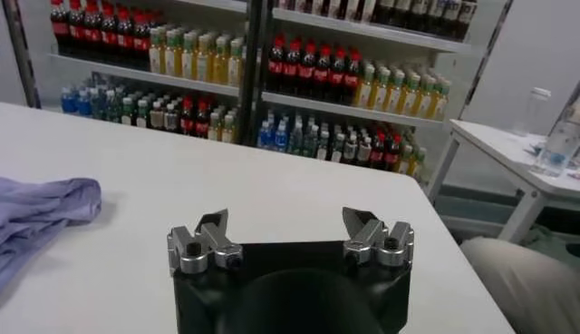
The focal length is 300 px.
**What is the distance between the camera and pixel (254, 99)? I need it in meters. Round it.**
about 1.36 meters

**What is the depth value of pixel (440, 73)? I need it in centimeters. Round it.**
about 165 centimeters

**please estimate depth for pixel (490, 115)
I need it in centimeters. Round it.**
about 203 centimeters

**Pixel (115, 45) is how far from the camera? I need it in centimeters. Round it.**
about 136 centimeters

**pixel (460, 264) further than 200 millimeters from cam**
yes

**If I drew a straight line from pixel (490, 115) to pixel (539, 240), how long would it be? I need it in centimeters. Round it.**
about 99 centimeters

